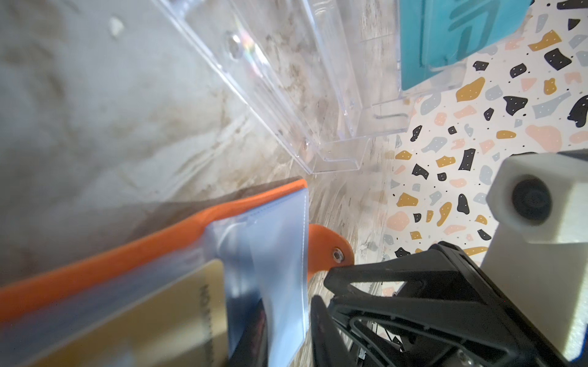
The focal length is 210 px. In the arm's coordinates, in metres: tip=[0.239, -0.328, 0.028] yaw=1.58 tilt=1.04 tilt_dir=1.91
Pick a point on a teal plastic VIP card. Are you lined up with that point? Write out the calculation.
Teal plastic VIP card: at (446, 28)
Going straight down, the gripper lands at: (257, 298)
Offset right in the image ≈ 0.053 m
Offset up in the image ≈ 0.118 m
Image right, in the arm's axes = (cos(yaw), sin(yaw)) = (cos(1.58), sin(1.58)) = (-0.009, 1.000)
Image up, in the arm's axes = (-sin(yaw), cos(yaw)) = (-1.000, -0.009)
Move = offset right × image right + offset up × image up = 0.053 × (-0.009, 1.000) + 0.118 × (-1.000, -0.009) = (-0.118, 0.052) m
New position = tip + move = (0.239, -0.328) + (-0.118, 0.052) = (0.121, -0.276) m
Distance to move = √((-0.118)² + 0.052²) = 0.129 m
Lined up (within 0.02 m)? 0.129 ≥ 0.02, so no
